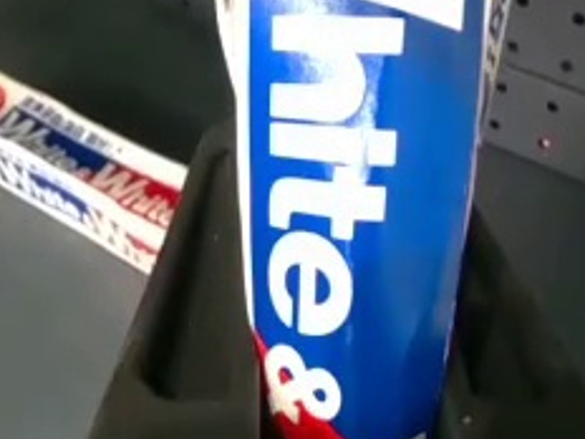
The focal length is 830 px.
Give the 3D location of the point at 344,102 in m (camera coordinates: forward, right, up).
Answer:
(0.061, 0.004, 0.009)

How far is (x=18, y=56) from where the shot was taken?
0.445 m

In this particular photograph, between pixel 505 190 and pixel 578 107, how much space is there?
0.162 ft

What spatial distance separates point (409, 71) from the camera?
6.0 cm

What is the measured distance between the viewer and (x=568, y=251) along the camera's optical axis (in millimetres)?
352

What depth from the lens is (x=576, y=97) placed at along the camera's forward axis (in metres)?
0.346

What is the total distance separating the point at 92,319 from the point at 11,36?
0.199 metres

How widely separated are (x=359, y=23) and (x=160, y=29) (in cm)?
41.1

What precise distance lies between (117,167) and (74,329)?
0.225 ft

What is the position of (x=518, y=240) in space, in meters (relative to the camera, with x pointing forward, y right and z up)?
(0.357, 0.096, -0.009)

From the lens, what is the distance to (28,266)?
0.359 metres

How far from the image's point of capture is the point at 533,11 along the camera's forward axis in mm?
330

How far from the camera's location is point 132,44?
0.446 m

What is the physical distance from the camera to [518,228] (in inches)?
14.22

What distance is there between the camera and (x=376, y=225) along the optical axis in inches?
2.55

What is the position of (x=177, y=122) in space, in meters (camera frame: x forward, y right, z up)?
(0.407, -0.057, 0.048)
